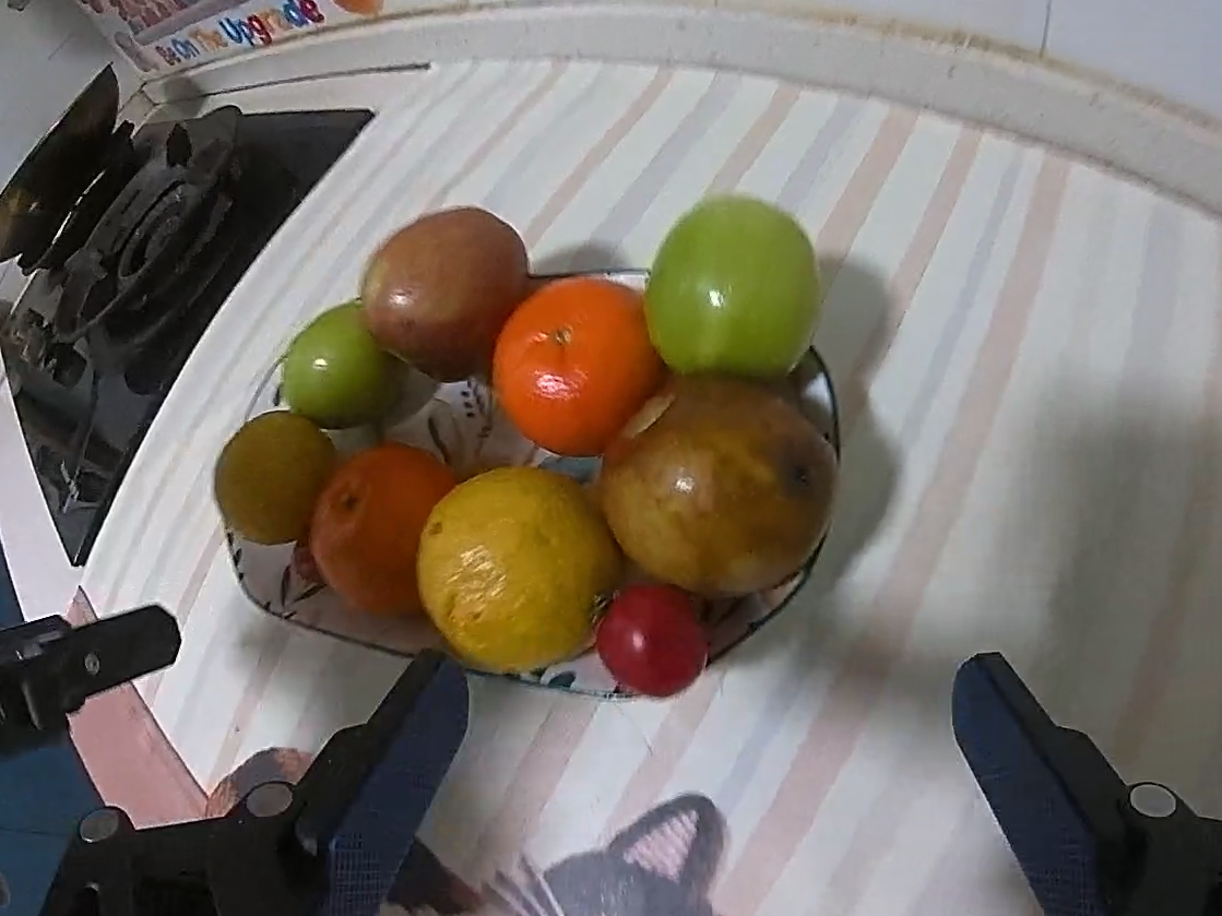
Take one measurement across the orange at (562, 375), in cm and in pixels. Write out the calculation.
True span ≈ 6.0 cm
Edges: (517, 427), (636, 292)
Span in the image = √((636 - 517)² + (427 - 292)²) = 180 px
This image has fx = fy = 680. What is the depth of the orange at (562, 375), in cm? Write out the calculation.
Depth = focal length · true span / span in the image = 680 · 6.0 / 180 = 22.7 cm
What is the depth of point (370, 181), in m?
0.374
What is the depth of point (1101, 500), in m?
0.212
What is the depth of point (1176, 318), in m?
0.230
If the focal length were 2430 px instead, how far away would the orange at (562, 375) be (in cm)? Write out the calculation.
Depth = focal length · true span / span in the image = 2430 · 6.0 / 180 = 81.0 cm
